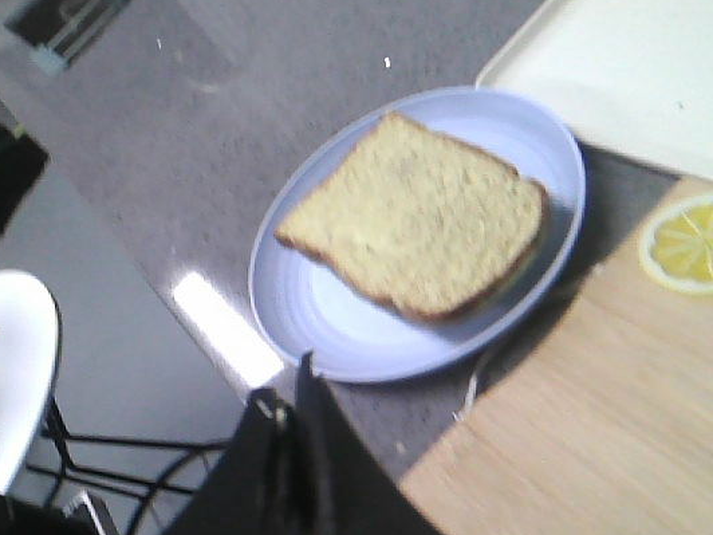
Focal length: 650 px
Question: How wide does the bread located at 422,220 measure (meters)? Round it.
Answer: about 0.10 m

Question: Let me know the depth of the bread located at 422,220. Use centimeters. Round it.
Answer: about 36 cm

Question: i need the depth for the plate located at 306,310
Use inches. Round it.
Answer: about 17 in

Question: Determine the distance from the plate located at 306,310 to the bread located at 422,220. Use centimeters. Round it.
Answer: about 11 cm

